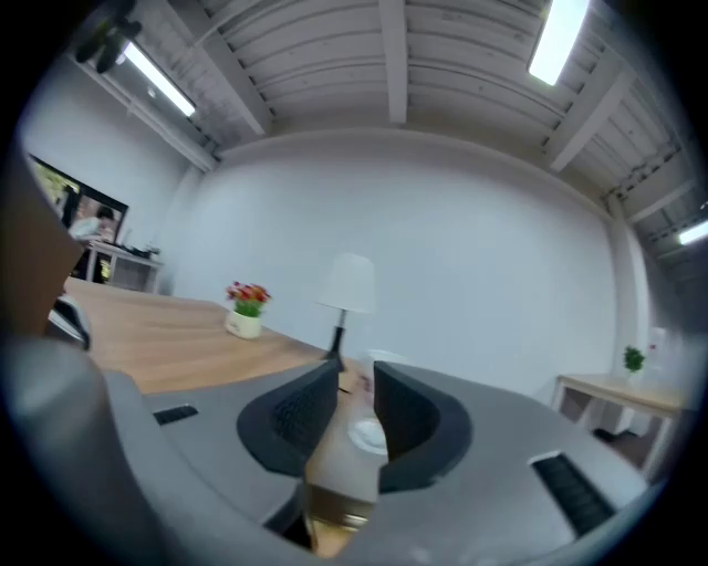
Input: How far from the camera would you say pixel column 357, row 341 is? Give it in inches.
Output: 42.1 inches.
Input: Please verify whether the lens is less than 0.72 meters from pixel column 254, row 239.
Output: Nope.
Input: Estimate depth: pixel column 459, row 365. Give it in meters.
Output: 0.905 meters.
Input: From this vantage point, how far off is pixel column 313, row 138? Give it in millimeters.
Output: 1455 millimeters.
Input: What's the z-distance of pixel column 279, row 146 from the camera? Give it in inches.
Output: 60.3 inches.
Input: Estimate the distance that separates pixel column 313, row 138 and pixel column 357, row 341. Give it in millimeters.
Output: 2039 millimeters.
